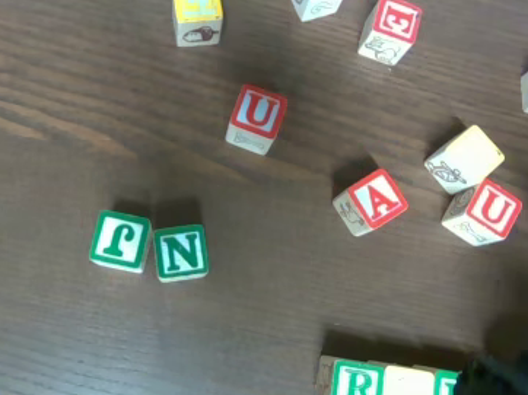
If the gripper moved left, as seen from its wrist camera, would that carry it toward the green-faced cube at <121, 232>?
yes
If the photo were rotated 180 degrees, which side would the green-faced cube at <121, 232> end up on, right or left?
right
If the yellow-topped cube at <196, 5> and the green-edged cube at <442, 375> swapped places, on which side of the yellow-topped cube at <196, 5> would the green-edged cube at <442, 375> then be in the image, left or right?
left
Suppose a pointer is wrongly resting on the green-edged cube at <442, 375> instead of the yellow-topped cube at <196, 5>. To fix it, should it slide right or left in the picture?
left
If the screen darkens row by row starting at the top, which of the yellow-topped cube at <196, 5> or the green-edged cube at <442, 375> goes dark first?
the yellow-topped cube
